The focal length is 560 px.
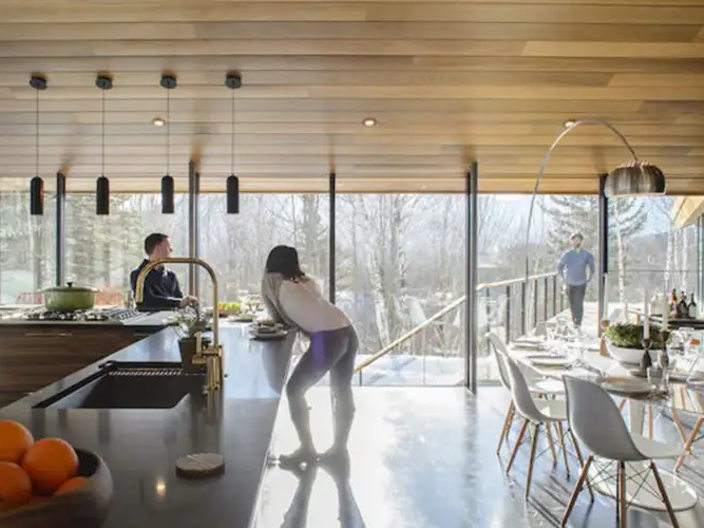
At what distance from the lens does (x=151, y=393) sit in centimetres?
228

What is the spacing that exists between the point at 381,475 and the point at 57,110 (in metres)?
3.85

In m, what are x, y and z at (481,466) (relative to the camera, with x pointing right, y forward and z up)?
(0.89, 3.85, -1.38)

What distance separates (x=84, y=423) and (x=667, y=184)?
244 inches

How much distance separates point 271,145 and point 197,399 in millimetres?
3843

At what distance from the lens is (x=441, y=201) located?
6.38 m

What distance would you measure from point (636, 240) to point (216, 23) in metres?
5.03

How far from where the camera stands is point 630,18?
331cm

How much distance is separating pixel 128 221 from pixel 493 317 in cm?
426

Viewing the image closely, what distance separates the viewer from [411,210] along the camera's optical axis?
6.41 m

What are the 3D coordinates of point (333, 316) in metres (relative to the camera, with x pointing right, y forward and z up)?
(-0.13, 3.73, -0.35)

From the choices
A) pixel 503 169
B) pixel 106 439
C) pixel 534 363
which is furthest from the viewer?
pixel 503 169

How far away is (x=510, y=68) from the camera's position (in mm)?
3859

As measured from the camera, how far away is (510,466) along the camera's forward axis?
12.3ft

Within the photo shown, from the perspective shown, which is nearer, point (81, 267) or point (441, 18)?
point (441, 18)

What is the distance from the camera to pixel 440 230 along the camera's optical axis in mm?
6319

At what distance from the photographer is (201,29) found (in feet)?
11.2

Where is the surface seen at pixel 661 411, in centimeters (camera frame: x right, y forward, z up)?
(275, 502, -131)

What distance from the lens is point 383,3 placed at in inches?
126

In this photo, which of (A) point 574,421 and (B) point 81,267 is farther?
(B) point 81,267

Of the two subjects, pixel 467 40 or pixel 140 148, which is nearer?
pixel 467 40

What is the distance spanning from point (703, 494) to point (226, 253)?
15.6 ft

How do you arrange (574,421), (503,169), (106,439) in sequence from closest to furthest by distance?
(106,439) → (574,421) → (503,169)
